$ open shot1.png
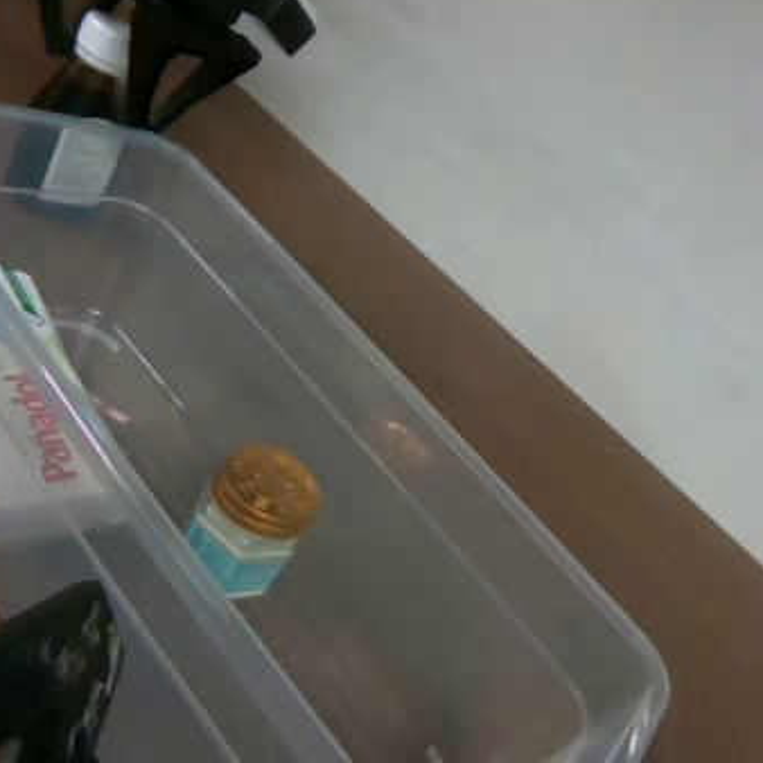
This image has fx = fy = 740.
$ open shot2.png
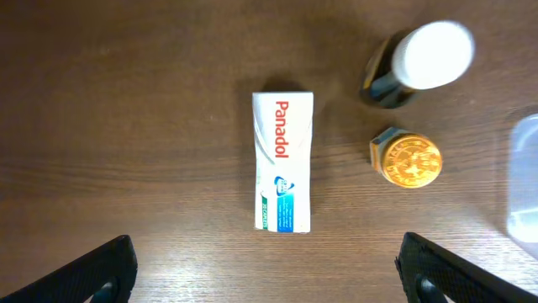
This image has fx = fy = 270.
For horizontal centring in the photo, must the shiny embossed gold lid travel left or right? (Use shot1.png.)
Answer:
Right.
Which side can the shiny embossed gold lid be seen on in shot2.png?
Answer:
Right.
